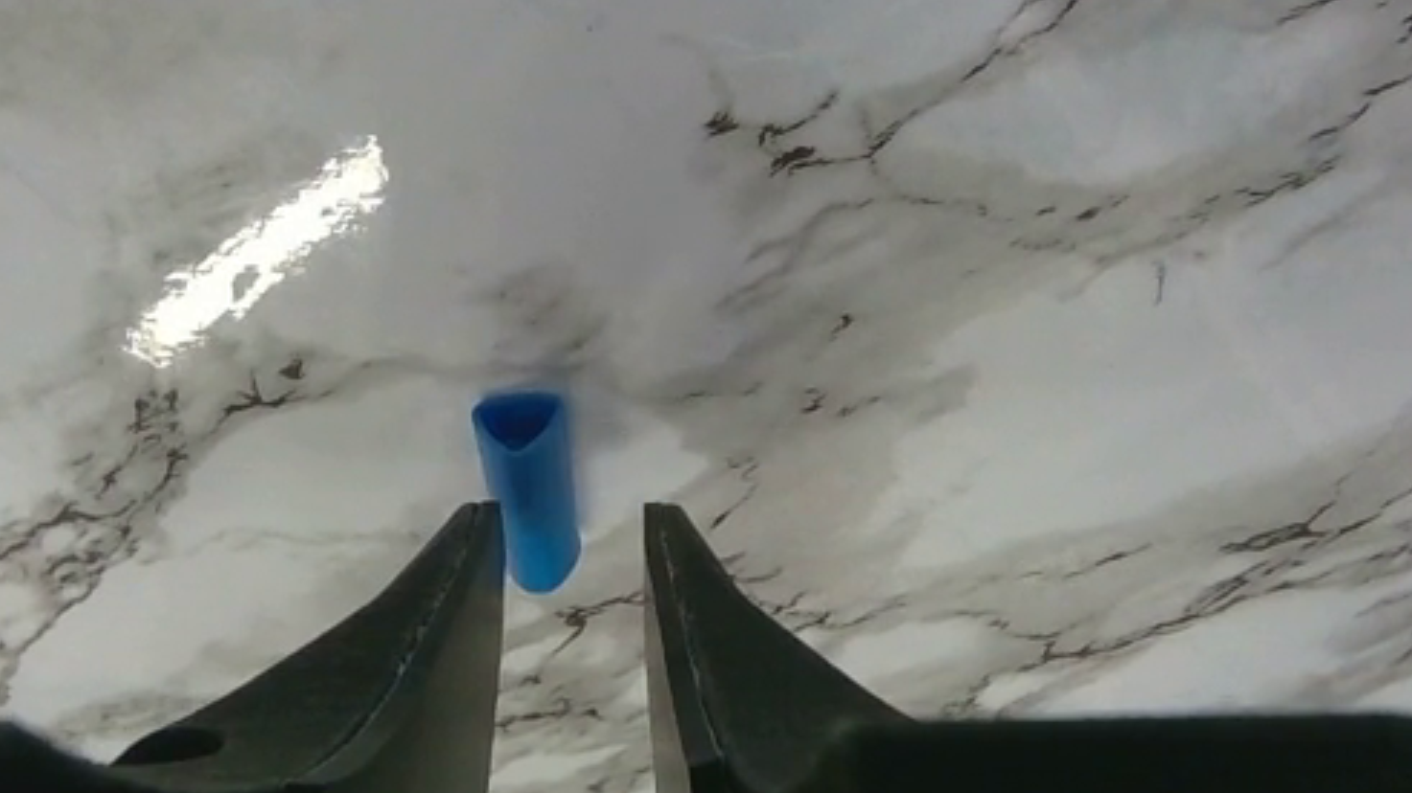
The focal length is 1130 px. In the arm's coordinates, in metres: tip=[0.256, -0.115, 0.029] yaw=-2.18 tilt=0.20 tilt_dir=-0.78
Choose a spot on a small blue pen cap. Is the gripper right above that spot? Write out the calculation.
Small blue pen cap: pixel (524, 432)
Going straight down, the gripper lands at: (570, 480)
Gap right in the image ≈ -0.006 m
Gap up in the image ≈ 0.007 m
Image right, in the arm's axes = (cos(yaw), sin(yaw)) = (cos(-2.18), sin(-2.18)) = (-0.572, -0.820)
Image up, in the arm's axes = (-sin(yaw), cos(yaw)) = (0.820, -0.572)
Move = gap right * image right + gap up * image up = -0.006 * (-0.572, -0.820) + 0.007 * (0.820, -0.572) = (0.009, 0.001) m
New position = tip + move = (0.256, -0.115) + (0.009, 0.001) = (0.265, -0.114) m
Length of the move = sqrt(0.009^2 + 0.001^2) = 0.009 m
Lined up (within 0.02 m)? 0.009 < 0.02, so yes
